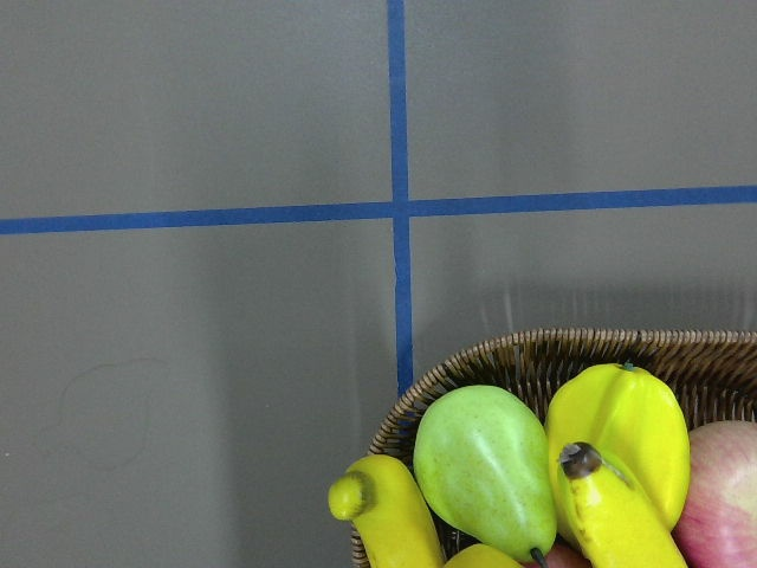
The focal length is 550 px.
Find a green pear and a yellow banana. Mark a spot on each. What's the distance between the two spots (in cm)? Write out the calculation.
Green pear: pixel (479, 454), depth ≈ 26.6 cm
Yellow banana: pixel (376, 496), depth ≈ 24.7 cm
Difference in the image plane ≈ 5.2 cm
Depth difference = 26.6 - 24.7 = 1.9 cm
Total distance = √(difference in the image plane² + depth difference²) = √(5.2² + 1.9²) = 5.5 cm
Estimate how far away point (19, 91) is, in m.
0.36
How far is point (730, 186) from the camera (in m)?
0.32
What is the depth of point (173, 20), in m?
0.35
